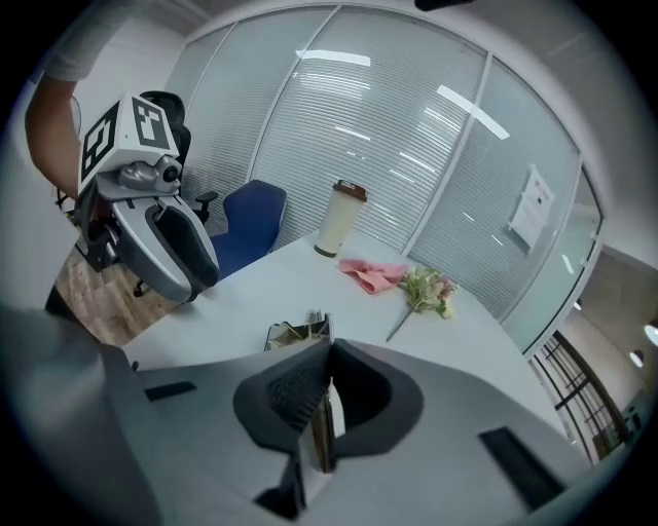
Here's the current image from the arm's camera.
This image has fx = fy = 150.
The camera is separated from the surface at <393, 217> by 801 mm.
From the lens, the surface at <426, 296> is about 311 mm away.
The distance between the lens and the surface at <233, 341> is 132 mm.
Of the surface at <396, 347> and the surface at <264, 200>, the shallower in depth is the surface at <396, 347>.
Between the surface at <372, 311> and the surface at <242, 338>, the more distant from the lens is the surface at <372, 311>.
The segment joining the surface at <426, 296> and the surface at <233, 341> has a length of 357 mm.
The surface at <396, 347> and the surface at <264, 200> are 942 mm apart.
